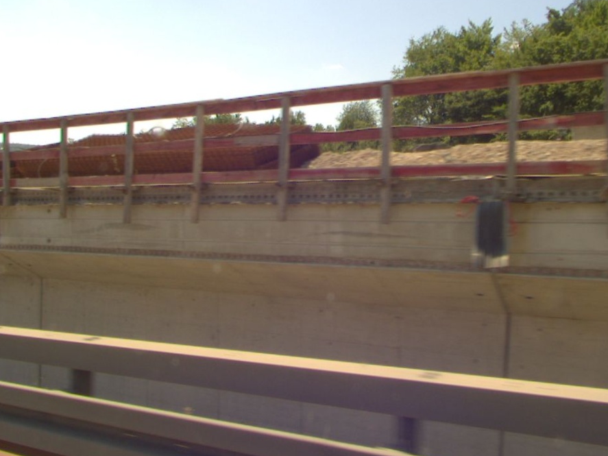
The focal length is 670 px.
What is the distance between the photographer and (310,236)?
974cm

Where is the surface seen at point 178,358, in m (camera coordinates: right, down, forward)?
(-2.35, 2.36, 12.60)

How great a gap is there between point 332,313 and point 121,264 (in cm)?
402

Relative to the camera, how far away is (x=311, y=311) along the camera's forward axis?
436 inches

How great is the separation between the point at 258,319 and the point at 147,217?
252 cm

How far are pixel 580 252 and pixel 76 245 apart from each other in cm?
868

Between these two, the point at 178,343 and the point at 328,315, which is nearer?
the point at 328,315

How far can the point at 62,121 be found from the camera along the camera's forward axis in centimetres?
1234

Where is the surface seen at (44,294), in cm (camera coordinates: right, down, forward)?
(-560, 138, 1456)

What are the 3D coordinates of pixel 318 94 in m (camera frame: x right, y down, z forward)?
(0.21, -1.82, 9.61)

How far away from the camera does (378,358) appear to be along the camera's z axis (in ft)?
34.2

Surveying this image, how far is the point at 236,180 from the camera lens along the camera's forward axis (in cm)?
1027

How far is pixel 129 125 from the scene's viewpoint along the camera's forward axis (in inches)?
451

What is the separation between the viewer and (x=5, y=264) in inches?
570

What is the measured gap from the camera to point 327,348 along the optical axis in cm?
1092

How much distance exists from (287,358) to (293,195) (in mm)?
2943

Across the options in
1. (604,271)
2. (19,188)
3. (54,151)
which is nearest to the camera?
(604,271)

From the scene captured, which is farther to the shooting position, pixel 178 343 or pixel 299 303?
pixel 178 343

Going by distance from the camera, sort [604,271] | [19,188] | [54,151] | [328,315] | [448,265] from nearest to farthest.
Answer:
1. [604,271]
2. [448,265]
3. [328,315]
4. [19,188]
5. [54,151]

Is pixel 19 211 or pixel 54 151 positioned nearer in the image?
pixel 19 211

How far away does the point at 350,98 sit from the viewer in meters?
9.33

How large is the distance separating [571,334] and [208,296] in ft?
20.4

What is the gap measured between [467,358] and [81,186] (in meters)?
7.38
